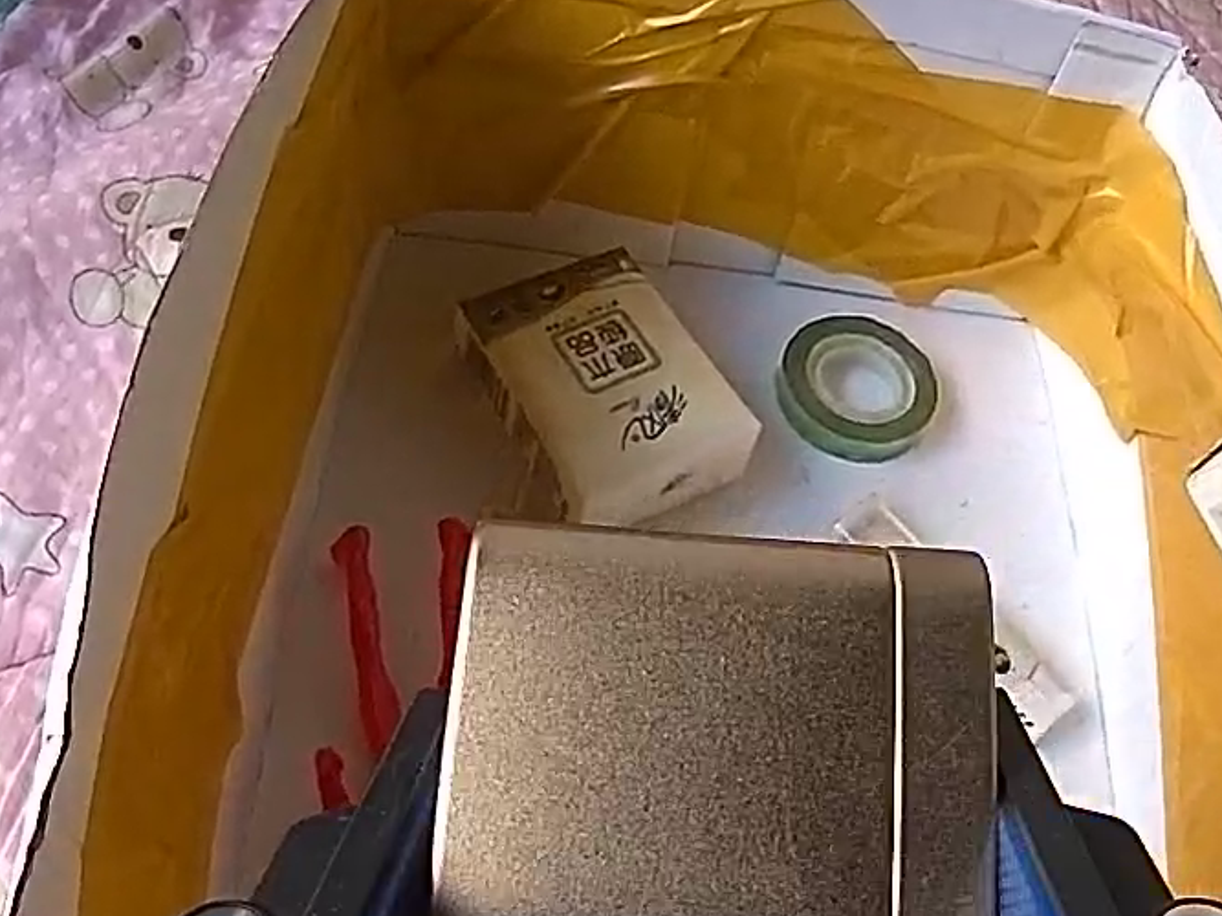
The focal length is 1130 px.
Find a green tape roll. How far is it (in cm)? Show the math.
Position in the image: (858, 383)
Edges: (783, 352), (927, 424)
Size in the image = √((927 − 783)² + (424 − 352)²) = 161 px
Real size ≈ 4.9 cm
Depth = focal length × real size ÷ size in the image = 1130 × 4.9 ÷ 161 = 34.4 cm
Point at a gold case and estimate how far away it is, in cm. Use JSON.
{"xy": [711, 768], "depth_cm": 9.7}
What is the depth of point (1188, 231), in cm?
27.6
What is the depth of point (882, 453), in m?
0.328
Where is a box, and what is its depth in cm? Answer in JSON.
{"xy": [244, 209], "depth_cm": 21.1}
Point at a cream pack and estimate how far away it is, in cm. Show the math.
Position in the image: (611, 402)
Edges: (512, 427), (706, 351)
Size in the image = √((706 − 512)² + (427 − 351)²) = 208 px
Real size ≈ 5.7 cm
Depth = focal length × real size ÷ size in the image = 1130 × 5.7 ÷ 208 = 31.0 cm
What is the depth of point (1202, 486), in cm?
10.5
